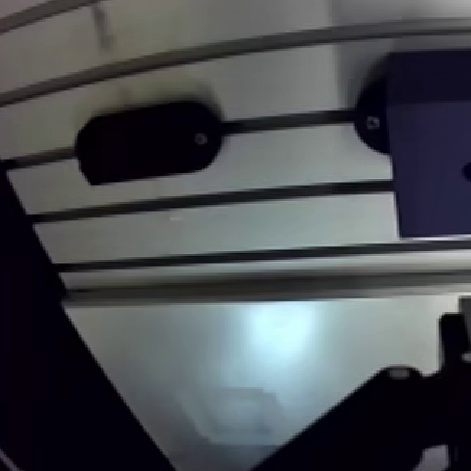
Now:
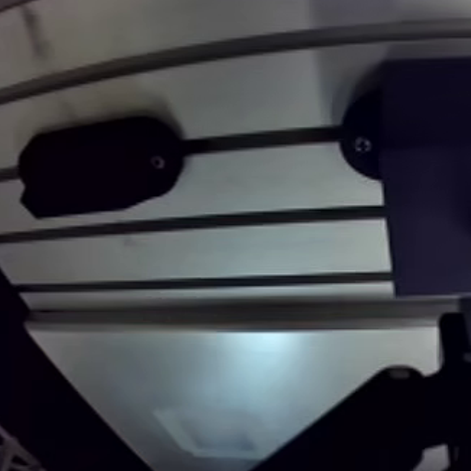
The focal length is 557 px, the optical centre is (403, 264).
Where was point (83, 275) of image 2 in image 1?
[121, 252]
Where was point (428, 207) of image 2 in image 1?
[424, 153]
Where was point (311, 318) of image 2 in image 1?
[326, 289]
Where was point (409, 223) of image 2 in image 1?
[410, 168]
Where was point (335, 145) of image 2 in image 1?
[351, 125]
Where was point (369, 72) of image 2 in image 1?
[377, 63]
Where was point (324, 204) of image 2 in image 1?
[340, 179]
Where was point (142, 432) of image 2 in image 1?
[163, 418]
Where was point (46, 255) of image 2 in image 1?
[90, 232]
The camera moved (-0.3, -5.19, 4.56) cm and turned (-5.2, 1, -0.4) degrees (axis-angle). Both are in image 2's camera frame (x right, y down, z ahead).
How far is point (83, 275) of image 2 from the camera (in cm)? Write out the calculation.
Match in image 1: (121, 252)
Lens distortion: too large to triangulate
Estimated depth ≈ 32.7 cm
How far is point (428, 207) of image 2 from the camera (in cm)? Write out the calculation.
Match in image 1: (424, 153)
Lens distortion: small
Without the rotation = (424, 153) rotated by (5.2, -1, 0.4) degrees = (416, 100)
Parallax in y = 100 − 207 = -107 px
Pixels from centre = 100 − 264 = -164 px
Depth = (focal length × move down − pixels from centre × move ahead) / parallax = (557 × (-5.19) − (-164) × 4.56) / (-107) = (-2890.83 − (-747.84)) / (-107) = -2142.99 / (-107) = 20.0 cm
